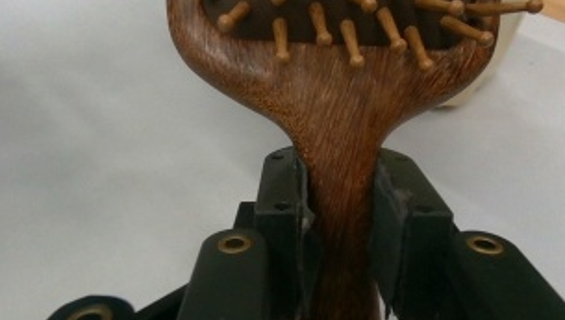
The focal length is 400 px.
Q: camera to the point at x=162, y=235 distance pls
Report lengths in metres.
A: 0.201 m
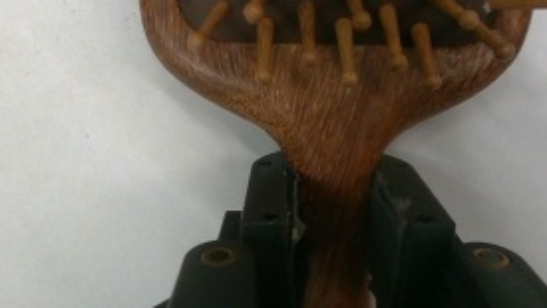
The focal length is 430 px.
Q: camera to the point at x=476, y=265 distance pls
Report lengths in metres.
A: 0.065 m
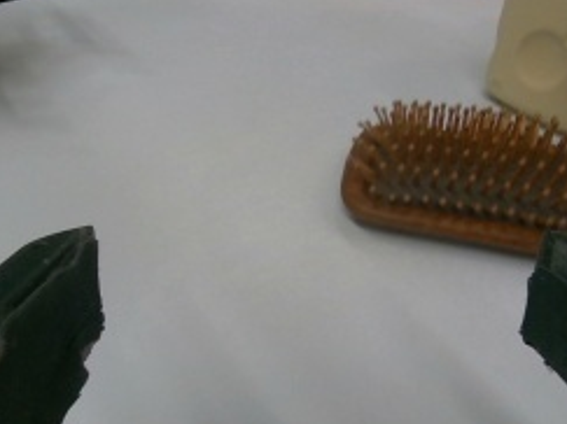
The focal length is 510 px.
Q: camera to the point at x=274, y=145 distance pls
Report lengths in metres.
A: 0.313 m
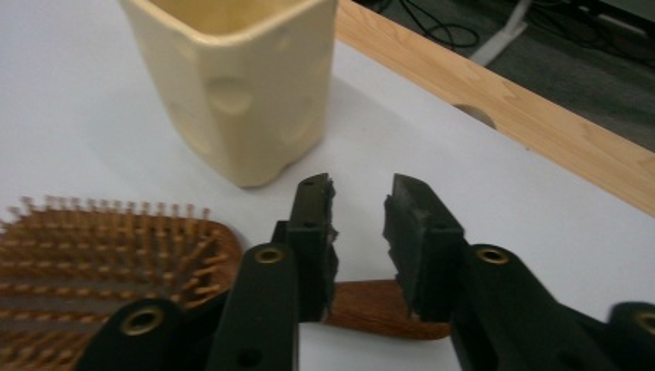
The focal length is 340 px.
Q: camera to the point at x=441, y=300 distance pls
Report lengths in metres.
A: 0.079 m
